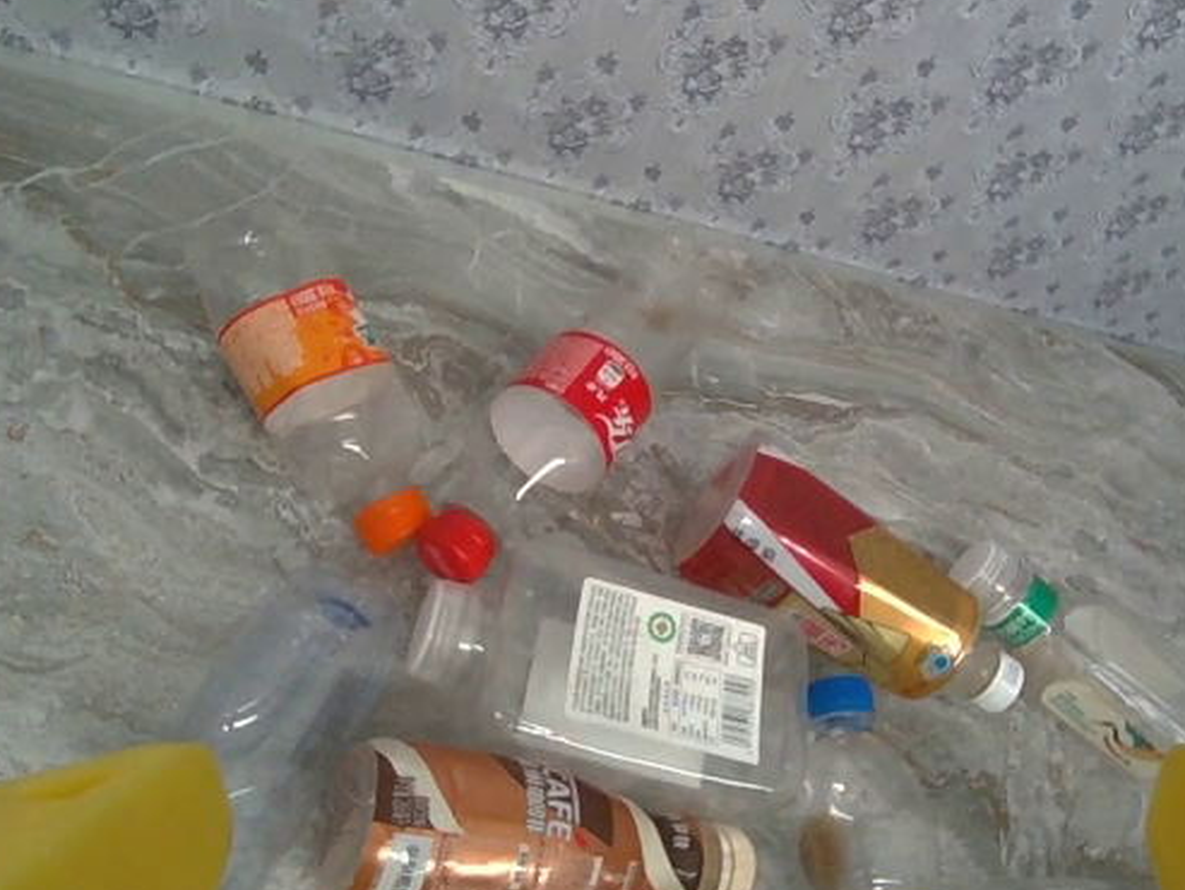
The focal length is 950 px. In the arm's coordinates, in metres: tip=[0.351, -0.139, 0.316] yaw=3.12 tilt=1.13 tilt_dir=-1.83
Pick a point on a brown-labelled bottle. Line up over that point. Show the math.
Brown-labelled bottle: at (515, 843)
Where the gripper would land: below the picture
Gap right in the picture ≈ 0.053 m
Gap up in the picture ≈ 0.051 m
Picture right, in the arm's axes = (cos(yaw), sin(yaw)) = (cos(3.12), sin(3.12)) = (-1.000, 0.022)
Picture up, in the arm's axes = (-sin(yaw), cos(yaw)) = (-0.022, -1.000)
Move = gap right * picture right + gap up * picture up = 0.053 * (-1.000, 0.022) + 0.051 * (-0.022, -1.000) = (-0.054, -0.050) m
Target = tip + move = (0.351, -0.139) + (-0.054, -0.050) = (0.297, -0.189) m
Length of the move = sqrt((-0.054)^2 + (-0.050)^2) = 0.074 m
Already lined up (within 0.02 m)? 0.074 >= 0.02, so no
